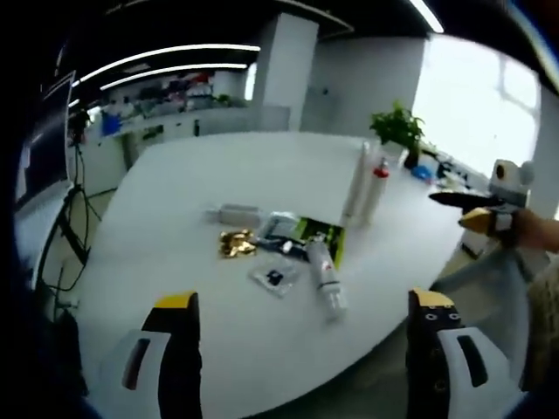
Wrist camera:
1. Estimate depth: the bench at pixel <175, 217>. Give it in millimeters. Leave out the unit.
332
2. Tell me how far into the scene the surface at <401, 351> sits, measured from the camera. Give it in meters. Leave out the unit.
0.172
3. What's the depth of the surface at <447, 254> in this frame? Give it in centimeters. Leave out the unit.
35.2
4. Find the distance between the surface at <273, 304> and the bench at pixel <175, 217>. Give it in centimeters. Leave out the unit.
27.5
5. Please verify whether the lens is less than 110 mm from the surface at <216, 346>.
no
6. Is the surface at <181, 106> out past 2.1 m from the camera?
yes
